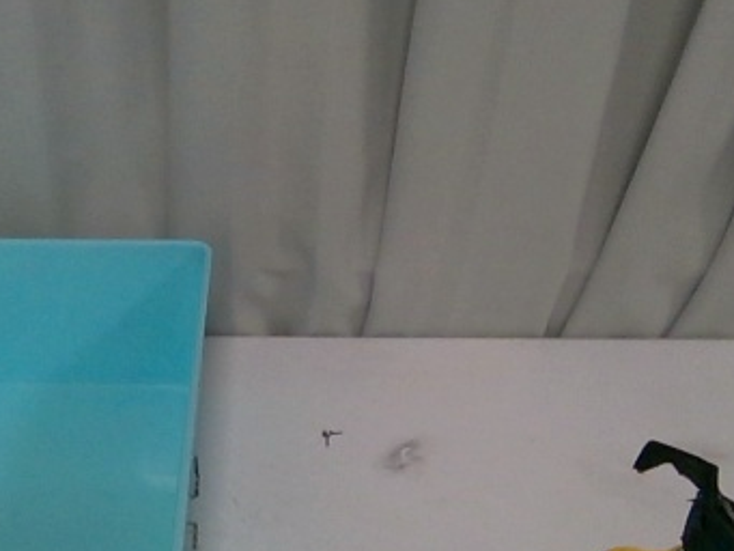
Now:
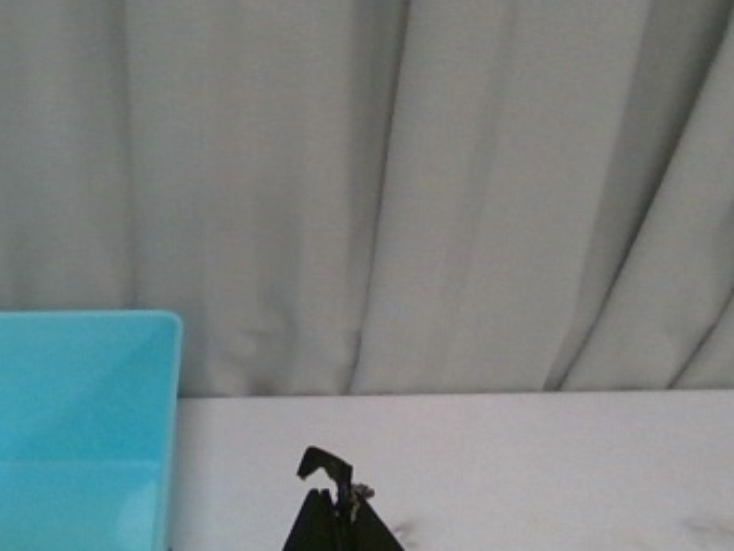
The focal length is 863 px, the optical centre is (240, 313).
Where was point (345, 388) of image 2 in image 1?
[359, 329]
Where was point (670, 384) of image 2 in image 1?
[664, 332]
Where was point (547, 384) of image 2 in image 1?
[548, 330]
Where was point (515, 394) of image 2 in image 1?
[517, 340]
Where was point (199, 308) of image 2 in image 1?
[225, 247]
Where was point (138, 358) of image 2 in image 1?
[170, 285]
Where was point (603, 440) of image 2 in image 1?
[598, 379]
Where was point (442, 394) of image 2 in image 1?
[449, 338]
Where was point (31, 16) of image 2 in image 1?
out of view
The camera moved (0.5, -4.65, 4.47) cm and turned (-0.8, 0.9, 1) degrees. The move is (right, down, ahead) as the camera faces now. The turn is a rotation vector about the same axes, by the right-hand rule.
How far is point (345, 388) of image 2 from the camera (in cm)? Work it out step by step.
Match in image 1: (359, 329)
Lens distortion: small
Corrected for the turn = (359, 329) rotated by (0.8, -0.9, -1) degrees = (345, 315)
Parallax in y = 315 − 388 = -73 px
Pixels from centre = 315 − 313 = 2 px
Depth = (focal length × move down − pixels from centre × move ahead) ÷ parallax = (863 × (-4.65) − 2 × 4.47) ÷ (-73) = (-4012.95 − 8.94) ÷ (-73) = -4021.89 ÷ (-73) = 55.1 cm
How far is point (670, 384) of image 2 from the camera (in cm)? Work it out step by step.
Match in image 1: (664, 332)
Lens distortion: small
Corrected for the turn = (664, 332) rotated by (0.8, -0.9, -1) degrees = (647, 313)
Parallax in y = 313 − 384 = -71 px
Pixels from centre = 313 − 313 = 0 px
Depth = (focal length × move down − pixels from centre × move ahead) ÷ parallax = (863 × (-4.65) − 0 × 4.47) ÷ (-71) = (-4012.95 − 0) ÷ (-71) = -4012.95 ÷ (-71) = 56.5 cm
